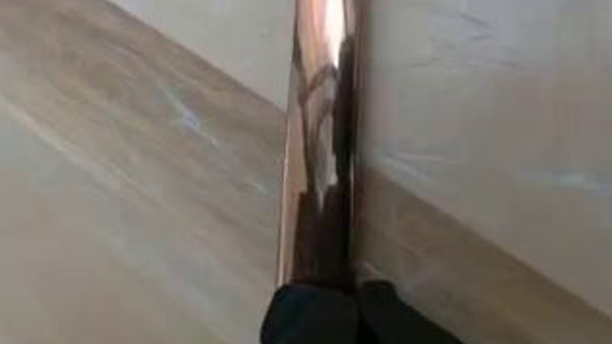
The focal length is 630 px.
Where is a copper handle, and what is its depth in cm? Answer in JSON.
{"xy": [315, 211], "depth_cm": 10.4}
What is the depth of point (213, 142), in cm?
10.8
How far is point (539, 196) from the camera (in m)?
0.096
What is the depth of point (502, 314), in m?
0.100
